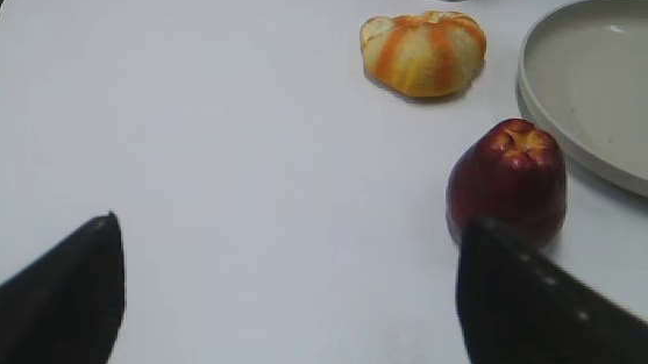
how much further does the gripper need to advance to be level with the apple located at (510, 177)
Approximately 20.3cm
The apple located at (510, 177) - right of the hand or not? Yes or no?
Yes
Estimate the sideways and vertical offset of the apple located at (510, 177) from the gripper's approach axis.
Right: 13.6cm / down: 9.0cm
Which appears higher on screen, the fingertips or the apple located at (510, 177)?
The apple located at (510, 177)
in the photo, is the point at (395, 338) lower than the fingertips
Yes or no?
Yes
